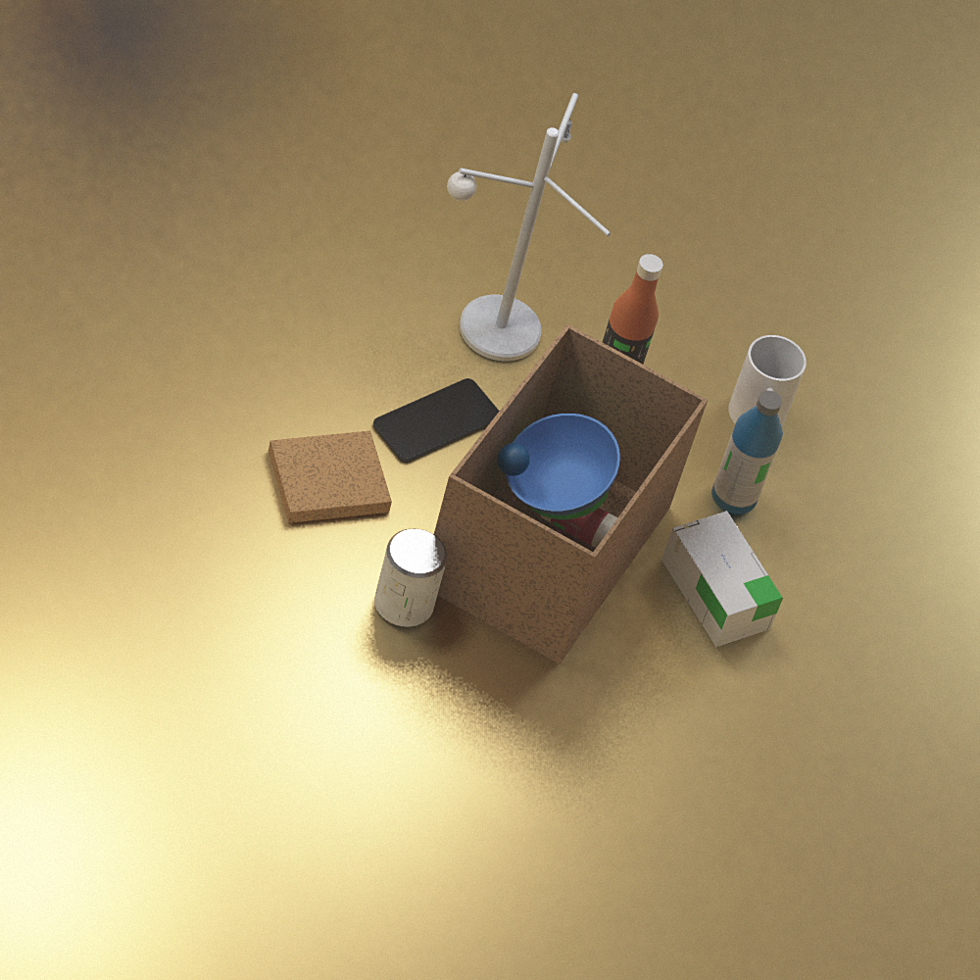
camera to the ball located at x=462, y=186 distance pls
4.09 m
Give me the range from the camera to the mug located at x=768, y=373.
4.33 m
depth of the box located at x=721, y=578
4.07 m
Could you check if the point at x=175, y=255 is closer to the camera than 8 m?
yes
